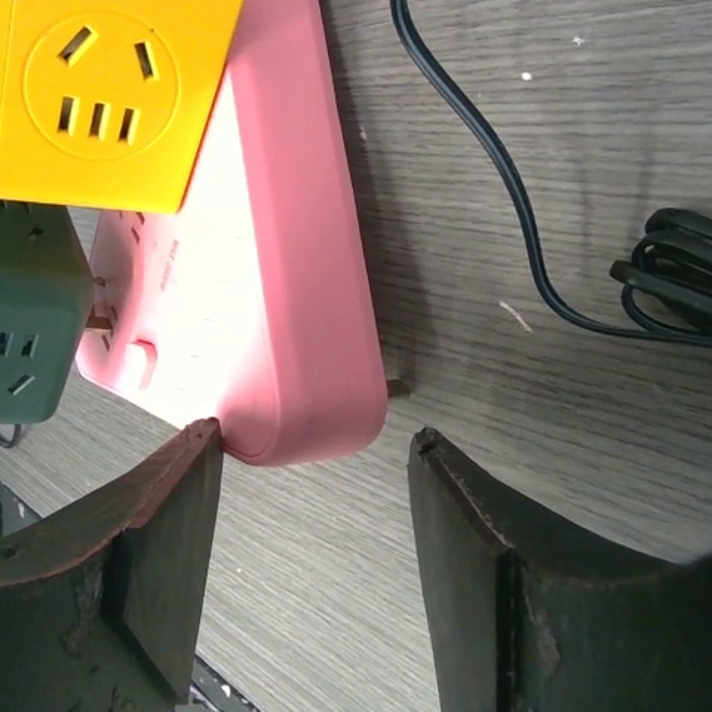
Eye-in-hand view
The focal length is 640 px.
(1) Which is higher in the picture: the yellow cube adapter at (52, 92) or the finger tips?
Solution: the yellow cube adapter at (52, 92)
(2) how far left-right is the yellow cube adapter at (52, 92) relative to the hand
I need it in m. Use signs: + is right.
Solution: -0.050
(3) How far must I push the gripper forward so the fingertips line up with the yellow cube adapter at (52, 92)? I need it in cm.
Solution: 3.7
